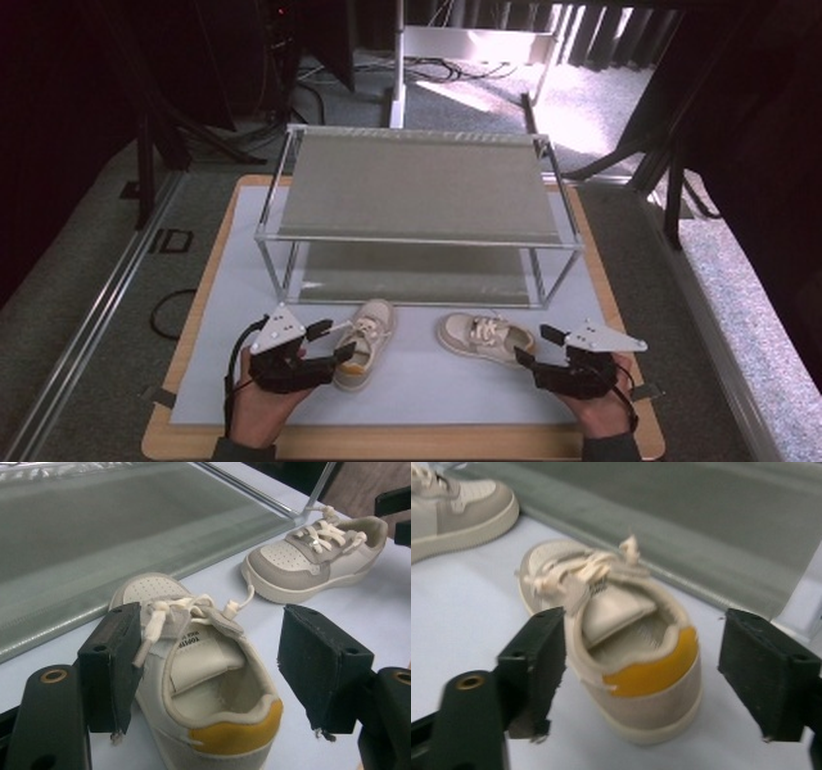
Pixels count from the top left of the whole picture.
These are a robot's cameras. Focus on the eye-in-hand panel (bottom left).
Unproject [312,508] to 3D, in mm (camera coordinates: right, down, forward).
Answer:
(155, -156, 416)

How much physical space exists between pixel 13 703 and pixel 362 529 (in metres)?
0.350

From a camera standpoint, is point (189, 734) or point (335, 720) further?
point (189, 734)

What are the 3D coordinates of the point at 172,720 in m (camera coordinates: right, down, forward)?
(-0.015, 0.047, 0.124)

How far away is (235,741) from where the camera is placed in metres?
0.117

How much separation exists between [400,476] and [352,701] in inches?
50.19

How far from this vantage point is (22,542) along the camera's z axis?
0.853ft

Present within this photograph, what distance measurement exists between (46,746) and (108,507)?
342mm

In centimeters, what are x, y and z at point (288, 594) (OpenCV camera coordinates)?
(7.9, -2.0, 27.5)

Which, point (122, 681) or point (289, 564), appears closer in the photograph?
point (122, 681)

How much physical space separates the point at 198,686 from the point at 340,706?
0.365 feet

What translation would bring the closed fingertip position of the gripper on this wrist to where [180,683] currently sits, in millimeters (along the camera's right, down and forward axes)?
(-16, 29, 38)

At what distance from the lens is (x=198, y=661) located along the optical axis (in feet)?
0.515

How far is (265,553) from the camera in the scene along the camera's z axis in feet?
0.898

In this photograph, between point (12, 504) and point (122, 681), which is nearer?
point (122, 681)

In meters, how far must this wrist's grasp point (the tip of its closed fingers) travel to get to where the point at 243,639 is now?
0.045

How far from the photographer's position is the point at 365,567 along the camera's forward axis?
30.8cm

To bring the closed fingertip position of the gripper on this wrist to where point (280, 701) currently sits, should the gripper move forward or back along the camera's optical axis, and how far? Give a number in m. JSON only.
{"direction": "forward", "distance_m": 0.020}

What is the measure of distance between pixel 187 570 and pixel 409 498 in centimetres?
25.1

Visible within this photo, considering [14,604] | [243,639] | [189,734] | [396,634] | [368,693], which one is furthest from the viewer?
[396,634]

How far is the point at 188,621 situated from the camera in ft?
0.451

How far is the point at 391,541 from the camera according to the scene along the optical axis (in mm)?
447

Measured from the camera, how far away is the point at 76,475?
373mm

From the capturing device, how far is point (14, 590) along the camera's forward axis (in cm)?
21.8

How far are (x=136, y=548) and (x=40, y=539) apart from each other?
0.315 feet

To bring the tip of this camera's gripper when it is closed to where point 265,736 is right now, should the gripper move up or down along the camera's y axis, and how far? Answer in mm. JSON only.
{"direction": "down", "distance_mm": 44}

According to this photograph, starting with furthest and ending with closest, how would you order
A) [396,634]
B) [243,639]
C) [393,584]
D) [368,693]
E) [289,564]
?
[393,584]
[396,634]
[289,564]
[243,639]
[368,693]
